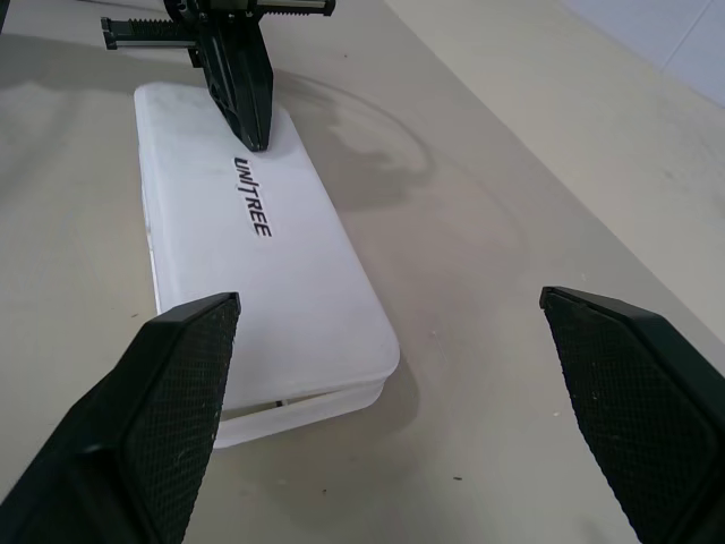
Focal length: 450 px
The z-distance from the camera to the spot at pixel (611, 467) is 76mm.
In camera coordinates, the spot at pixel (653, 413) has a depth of 66mm.
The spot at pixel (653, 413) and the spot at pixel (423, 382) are 130mm apart.
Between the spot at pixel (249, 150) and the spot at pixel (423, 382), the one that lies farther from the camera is the spot at pixel (249, 150).
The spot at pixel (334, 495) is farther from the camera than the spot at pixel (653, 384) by 89mm.
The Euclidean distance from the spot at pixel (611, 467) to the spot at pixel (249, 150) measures 206mm.
